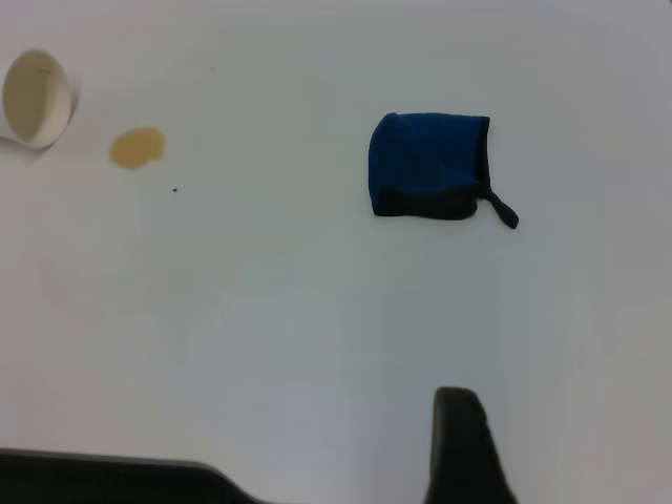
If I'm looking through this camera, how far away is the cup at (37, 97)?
0.613 m.

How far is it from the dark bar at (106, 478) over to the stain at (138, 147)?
0.313 m.

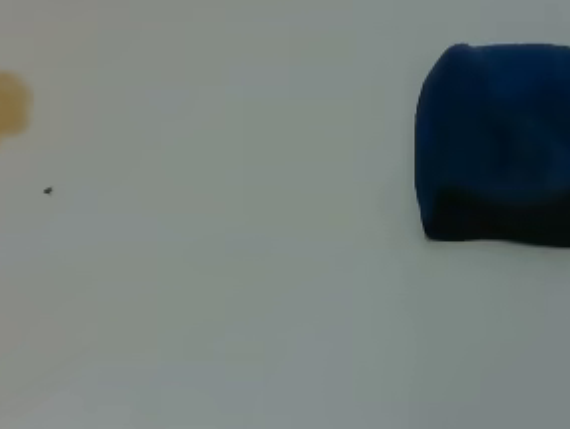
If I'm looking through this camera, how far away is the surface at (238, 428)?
0.528 m.

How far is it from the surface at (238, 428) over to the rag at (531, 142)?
0.210 m.

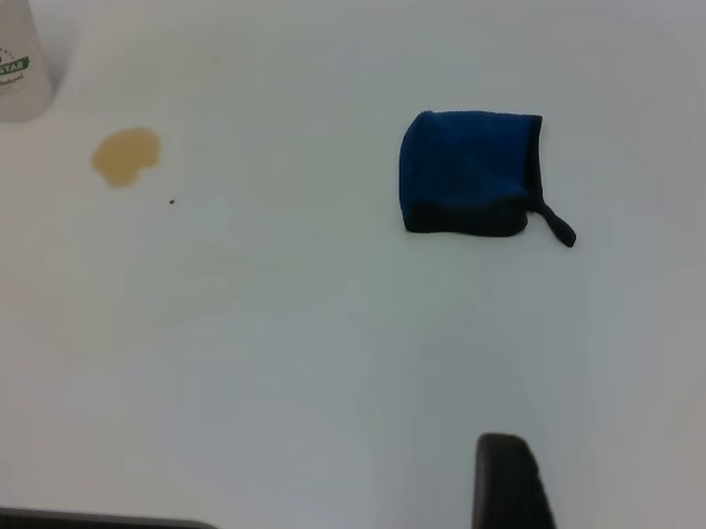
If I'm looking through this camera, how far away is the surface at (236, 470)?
0.484 m.

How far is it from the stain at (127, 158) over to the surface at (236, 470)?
0.284 m.

